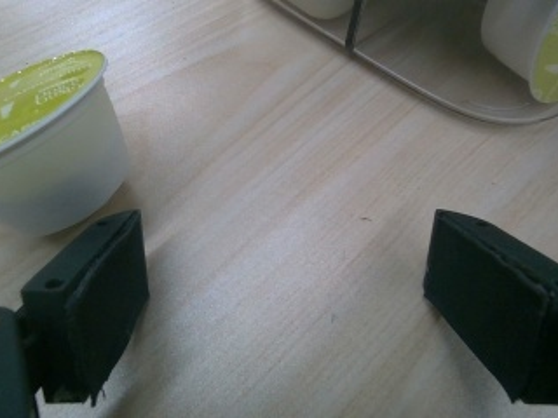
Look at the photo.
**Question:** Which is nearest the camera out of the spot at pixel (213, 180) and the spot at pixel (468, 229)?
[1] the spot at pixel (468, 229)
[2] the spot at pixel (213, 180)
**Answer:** [1]

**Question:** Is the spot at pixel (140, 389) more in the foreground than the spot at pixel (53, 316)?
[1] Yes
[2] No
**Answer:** [2]

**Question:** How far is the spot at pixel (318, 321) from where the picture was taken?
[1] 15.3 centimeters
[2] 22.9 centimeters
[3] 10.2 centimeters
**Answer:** [3]

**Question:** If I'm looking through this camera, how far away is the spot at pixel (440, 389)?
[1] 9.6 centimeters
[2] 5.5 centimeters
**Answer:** [1]

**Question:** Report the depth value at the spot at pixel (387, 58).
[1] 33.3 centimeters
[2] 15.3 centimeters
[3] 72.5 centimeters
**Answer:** [2]

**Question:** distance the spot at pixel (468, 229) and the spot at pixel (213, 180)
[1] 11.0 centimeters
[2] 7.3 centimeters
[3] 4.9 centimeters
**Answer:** [2]

